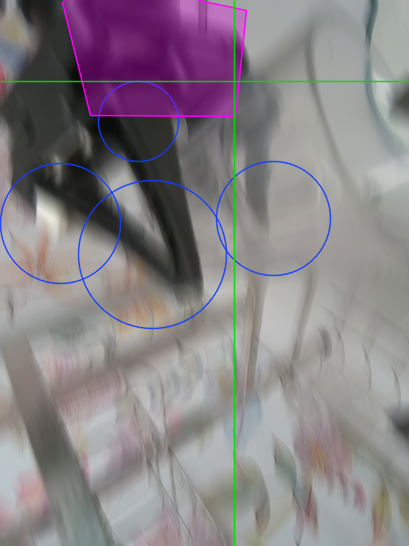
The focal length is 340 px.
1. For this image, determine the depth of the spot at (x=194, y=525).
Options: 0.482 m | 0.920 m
0.482 m
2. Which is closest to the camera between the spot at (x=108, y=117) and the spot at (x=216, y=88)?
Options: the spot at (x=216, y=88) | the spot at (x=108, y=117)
the spot at (x=108, y=117)
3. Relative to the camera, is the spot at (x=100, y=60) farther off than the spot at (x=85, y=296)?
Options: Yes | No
No
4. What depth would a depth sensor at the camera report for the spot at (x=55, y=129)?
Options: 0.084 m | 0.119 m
0.119 m
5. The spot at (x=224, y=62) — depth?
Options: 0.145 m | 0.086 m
0.145 m
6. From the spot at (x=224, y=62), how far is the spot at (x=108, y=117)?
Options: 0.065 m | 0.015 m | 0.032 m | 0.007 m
0.065 m
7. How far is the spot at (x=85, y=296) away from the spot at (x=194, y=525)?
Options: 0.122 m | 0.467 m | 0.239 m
0.467 m
